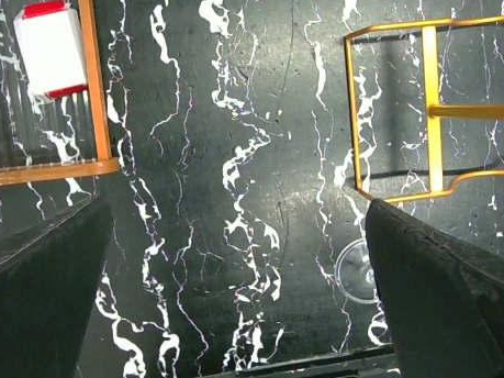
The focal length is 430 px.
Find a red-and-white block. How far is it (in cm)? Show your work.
Pixel: (47, 26)
Endpoints: (41, 2), (64, 94)
Size in the image = sqrt((64 - 41)^2 + (94 - 2)^2) = 95 px
Physical size ≈ 8.0 cm
Distance from the camera = focal length * physical size / size in the image = 430 * 8.0 / 95 = 36.2 cm
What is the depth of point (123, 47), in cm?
39.4
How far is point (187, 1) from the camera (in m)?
0.392
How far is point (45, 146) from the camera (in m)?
0.401
